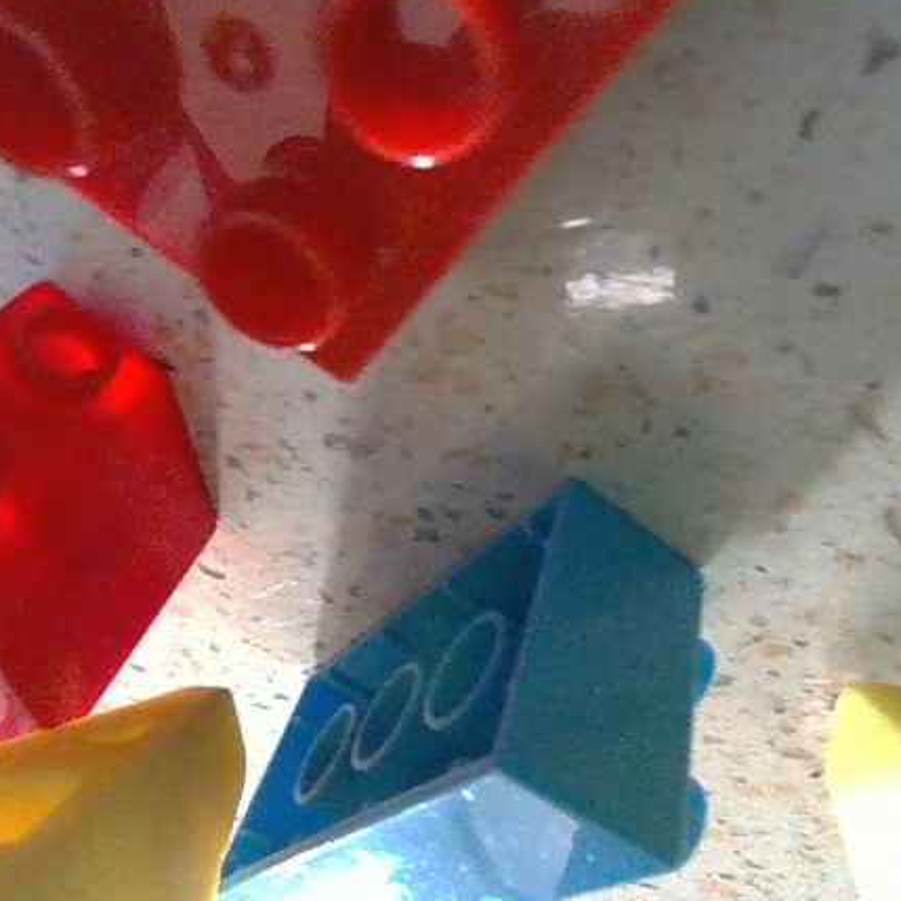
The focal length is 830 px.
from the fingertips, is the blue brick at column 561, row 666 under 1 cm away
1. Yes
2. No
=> 2
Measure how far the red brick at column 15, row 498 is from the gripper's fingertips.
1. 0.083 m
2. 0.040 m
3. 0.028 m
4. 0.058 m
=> 4
